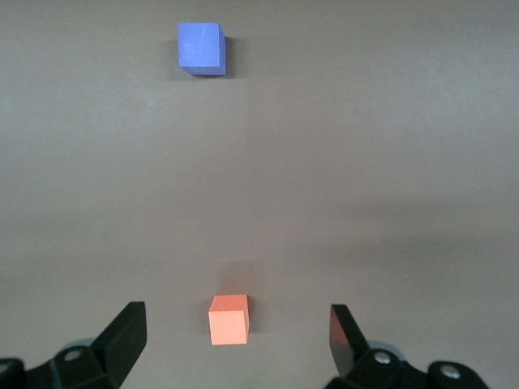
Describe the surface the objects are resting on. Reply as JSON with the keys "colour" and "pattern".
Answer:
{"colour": "grey", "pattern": "plain"}
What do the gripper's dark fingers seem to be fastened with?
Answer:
Metal screws or bolts, it seems
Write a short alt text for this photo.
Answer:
A blue cube and an orange cube sit on a plain grey surface in front of a robot gripper's black fingers.
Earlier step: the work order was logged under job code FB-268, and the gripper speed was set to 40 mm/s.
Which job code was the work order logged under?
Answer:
The work order was logged under job code FB-268.
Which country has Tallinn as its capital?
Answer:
Tallinn is the capital of Estonia.
I need to center on the orange block @ column 229, row 318. Shift left or right?
Answer:
left
